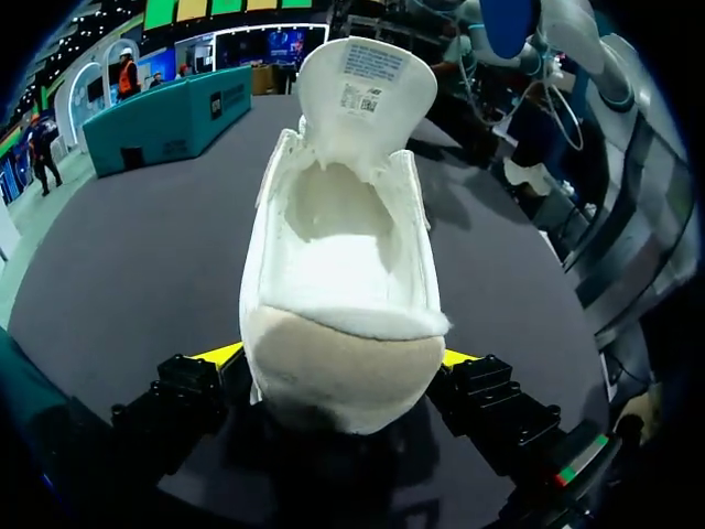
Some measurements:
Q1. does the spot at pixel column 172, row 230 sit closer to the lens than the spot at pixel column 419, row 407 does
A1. no

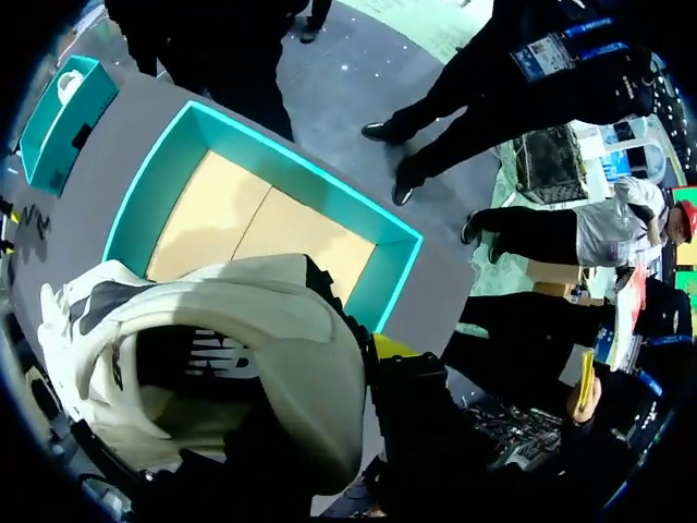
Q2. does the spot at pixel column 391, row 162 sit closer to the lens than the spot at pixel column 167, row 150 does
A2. no

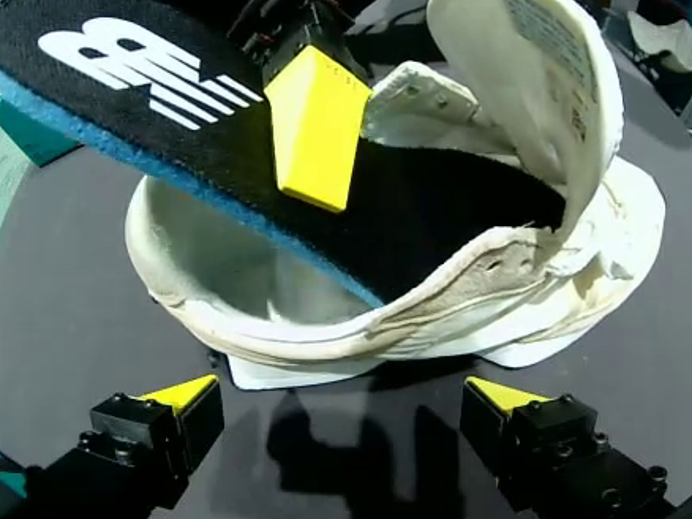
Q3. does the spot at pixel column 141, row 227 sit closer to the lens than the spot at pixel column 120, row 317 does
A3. yes

